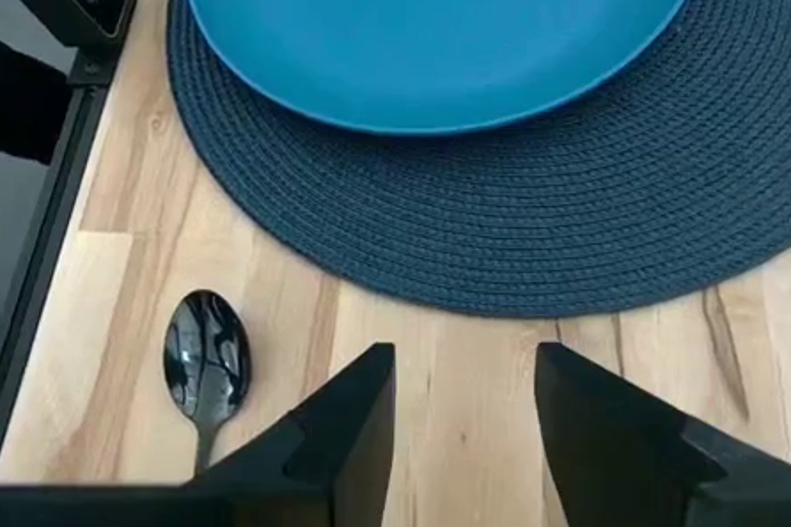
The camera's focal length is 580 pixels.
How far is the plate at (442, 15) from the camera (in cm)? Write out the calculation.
Actual size ~ 21.3 cm
Opposite edges: (204, 38), (655, 38)
Size in the image = 655 - 204 = 451 px
Depth = focal length * actual size / size in the image = 580 * 21.3 / 451 = 27.4 cm
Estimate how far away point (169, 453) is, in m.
0.237
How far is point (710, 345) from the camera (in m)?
0.227
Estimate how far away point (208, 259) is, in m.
0.267
